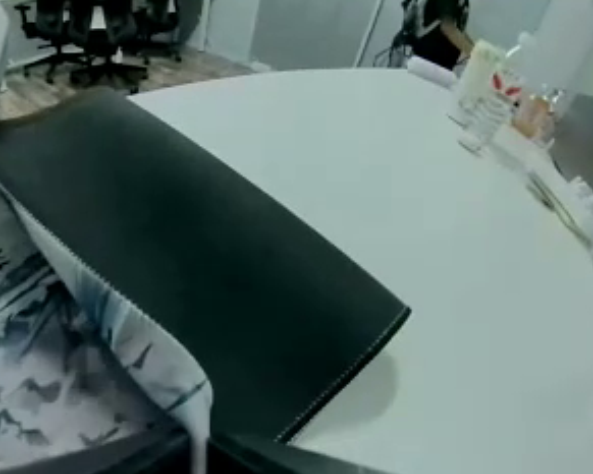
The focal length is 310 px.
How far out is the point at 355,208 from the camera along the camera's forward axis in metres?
0.271

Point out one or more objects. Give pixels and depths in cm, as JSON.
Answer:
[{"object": "desk mat", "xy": [217, 251], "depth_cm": 16.3}]

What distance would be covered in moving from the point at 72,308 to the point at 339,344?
0.139 m

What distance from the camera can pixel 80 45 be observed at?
1683 millimetres

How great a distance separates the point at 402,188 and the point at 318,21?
3.041m

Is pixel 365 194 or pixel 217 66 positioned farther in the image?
pixel 217 66

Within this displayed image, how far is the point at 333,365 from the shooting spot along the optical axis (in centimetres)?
14.7

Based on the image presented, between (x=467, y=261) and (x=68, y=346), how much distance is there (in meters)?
0.314

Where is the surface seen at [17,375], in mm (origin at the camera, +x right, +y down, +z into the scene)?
(-121, 60, 89)

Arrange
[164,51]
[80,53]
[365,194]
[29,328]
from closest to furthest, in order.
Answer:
[29,328] → [365,194] → [80,53] → [164,51]

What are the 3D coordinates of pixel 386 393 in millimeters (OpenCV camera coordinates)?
(51, 81, 154)

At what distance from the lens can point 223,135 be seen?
0.972ft

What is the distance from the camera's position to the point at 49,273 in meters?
0.131

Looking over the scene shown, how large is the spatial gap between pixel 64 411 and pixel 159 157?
179 millimetres

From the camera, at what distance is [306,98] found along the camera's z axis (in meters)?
0.459

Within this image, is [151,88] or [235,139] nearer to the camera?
[235,139]

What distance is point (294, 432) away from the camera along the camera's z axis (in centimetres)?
12.7

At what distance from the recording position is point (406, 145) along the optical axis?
0.446 meters
